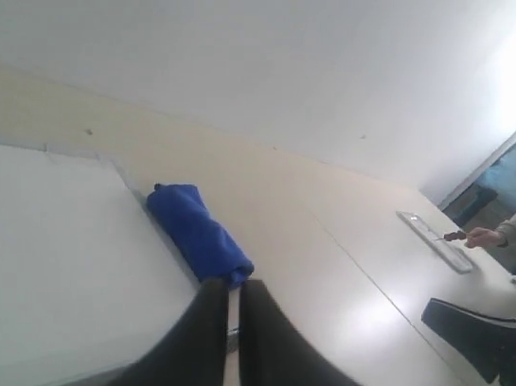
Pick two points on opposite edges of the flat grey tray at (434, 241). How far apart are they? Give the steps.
Actual size ≈ 21.8 cm
Opposite edges: (407, 212), (470, 271)
Apparent size = sqrt((470 - 407)^2 + (271 - 212)^2) = 86 px
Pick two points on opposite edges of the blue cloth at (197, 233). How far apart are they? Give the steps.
Actual size ≈ 5.4 cm
Opposite edges: (178, 248), (216, 221)
Apparent size = sqrt((216 - 178)^2 + (248 - 221)^2) = 47 px
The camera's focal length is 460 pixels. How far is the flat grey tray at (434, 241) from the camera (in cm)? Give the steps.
Depth = focal length * actual size / apparent size = 460 * 21.8 / 86 = 116.6 cm
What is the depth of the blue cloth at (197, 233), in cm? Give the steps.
Depth = focal length * actual size / apparent size = 460 * 5.4 / 47 = 52.9 cm
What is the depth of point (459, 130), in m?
1.463
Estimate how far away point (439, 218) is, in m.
1.475
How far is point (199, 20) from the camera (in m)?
0.718
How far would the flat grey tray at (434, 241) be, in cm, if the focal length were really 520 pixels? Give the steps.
Depth = focal length * actual size / apparent size = 520 * 21.8 / 86 = 131.8 cm
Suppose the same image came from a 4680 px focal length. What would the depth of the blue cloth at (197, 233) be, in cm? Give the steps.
Depth = focal length * actual size / apparent size = 4680 * 5.4 / 47 = 537.7 cm
